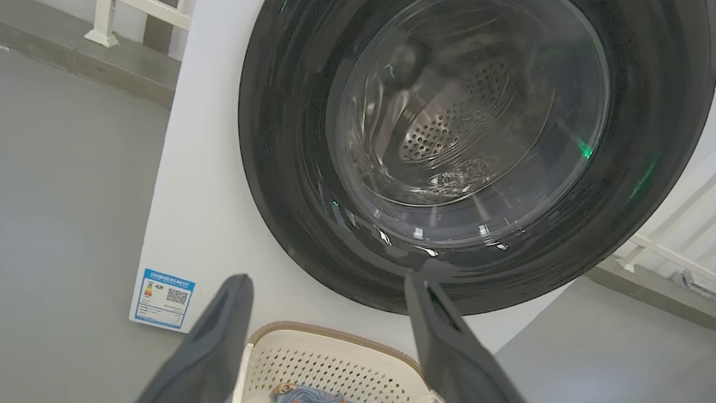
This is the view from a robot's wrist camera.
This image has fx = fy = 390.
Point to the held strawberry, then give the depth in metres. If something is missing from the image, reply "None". None
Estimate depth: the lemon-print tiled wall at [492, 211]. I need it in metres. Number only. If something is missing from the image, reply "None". None
